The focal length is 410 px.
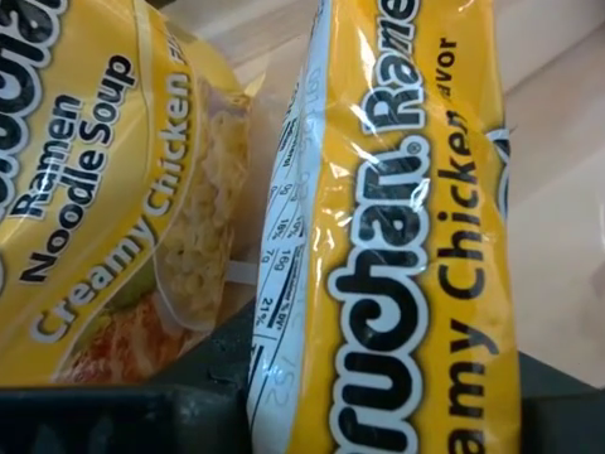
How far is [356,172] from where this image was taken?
63 mm

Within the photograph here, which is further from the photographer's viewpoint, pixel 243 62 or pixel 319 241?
pixel 243 62

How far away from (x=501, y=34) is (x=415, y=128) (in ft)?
0.613

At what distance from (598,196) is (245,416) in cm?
19.9

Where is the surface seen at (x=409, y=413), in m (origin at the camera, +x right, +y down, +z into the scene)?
(0.014, 0.024, 0.052)

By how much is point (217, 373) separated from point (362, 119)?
4.6 centimetres

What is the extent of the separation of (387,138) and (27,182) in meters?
0.076

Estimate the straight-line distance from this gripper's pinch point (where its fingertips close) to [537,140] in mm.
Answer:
148

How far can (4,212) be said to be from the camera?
8.4 cm

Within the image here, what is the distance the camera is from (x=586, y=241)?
0.602ft

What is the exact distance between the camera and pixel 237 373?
62mm

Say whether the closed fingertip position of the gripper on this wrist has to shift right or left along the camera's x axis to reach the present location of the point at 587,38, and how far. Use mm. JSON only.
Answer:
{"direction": "right", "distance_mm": 137}

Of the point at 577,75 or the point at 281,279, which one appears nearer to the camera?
the point at 281,279

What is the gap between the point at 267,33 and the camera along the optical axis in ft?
0.689

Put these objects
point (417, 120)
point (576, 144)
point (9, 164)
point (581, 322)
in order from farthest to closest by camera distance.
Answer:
point (576, 144), point (581, 322), point (9, 164), point (417, 120)

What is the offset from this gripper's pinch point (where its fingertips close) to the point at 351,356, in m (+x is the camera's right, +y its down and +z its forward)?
(-0.003, -0.003, -0.055)

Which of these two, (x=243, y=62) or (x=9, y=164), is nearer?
(x=9, y=164)

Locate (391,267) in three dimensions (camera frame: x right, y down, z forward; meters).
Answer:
(0.013, 0.006, 0.058)

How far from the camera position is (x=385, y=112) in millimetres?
66

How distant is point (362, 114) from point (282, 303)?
0.108 ft

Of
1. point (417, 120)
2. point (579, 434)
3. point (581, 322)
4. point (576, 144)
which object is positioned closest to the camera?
point (579, 434)

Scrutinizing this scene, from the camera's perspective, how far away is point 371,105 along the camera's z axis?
2.63 inches

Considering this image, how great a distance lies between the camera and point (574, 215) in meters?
0.186

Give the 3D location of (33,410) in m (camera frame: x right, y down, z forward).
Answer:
(-0.024, 0.016, 0.035)

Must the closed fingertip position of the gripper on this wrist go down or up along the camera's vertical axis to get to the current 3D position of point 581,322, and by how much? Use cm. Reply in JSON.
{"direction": "down", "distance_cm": 2.1}

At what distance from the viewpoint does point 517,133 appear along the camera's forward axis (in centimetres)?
19.7

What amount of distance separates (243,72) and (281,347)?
175 mm
